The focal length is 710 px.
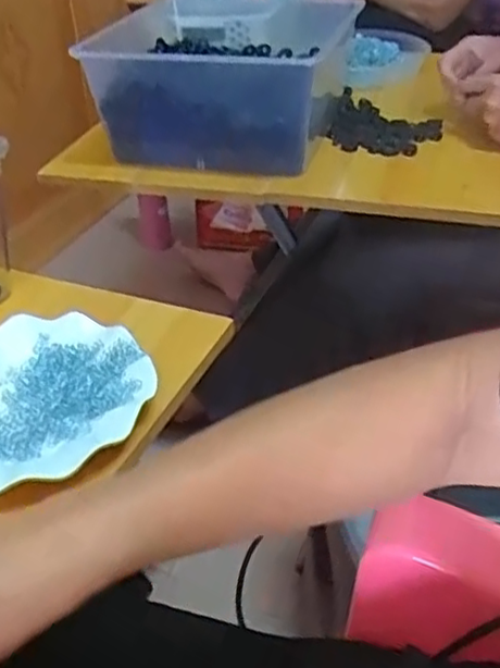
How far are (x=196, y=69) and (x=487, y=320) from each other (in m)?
0.491

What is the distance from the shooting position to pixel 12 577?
27.9 cm

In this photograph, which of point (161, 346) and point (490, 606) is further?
point (161, 346)

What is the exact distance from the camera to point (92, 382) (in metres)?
0.529

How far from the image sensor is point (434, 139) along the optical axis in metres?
0.929

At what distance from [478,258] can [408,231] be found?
0.092 meters

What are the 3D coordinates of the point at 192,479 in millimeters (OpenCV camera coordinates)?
(-25, 64, 317)

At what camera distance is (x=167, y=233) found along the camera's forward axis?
1.764 metres

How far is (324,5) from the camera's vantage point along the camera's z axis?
96.9cm

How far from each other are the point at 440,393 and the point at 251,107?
543 millimetres

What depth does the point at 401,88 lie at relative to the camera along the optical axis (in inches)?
39.35

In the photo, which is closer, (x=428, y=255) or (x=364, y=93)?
(x=428, y=255)

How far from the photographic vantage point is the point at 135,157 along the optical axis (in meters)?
0.901

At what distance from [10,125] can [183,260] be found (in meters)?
0.487

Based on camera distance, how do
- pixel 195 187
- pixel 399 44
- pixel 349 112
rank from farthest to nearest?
pixel 399 44 > pixel 349 112 > pixel 195 187

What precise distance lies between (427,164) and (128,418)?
0.553m

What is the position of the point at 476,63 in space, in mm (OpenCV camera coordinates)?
(294, -351, 926)

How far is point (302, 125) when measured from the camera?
815 mm

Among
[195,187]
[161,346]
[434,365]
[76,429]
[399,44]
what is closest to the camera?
[434,365]

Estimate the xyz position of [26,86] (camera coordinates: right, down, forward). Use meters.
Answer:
(-0.484, -0.536, 1.516)

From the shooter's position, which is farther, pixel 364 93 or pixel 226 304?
pixel 226 304

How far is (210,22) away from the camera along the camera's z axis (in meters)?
1.035

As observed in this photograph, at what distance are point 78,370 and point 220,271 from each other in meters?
1.040
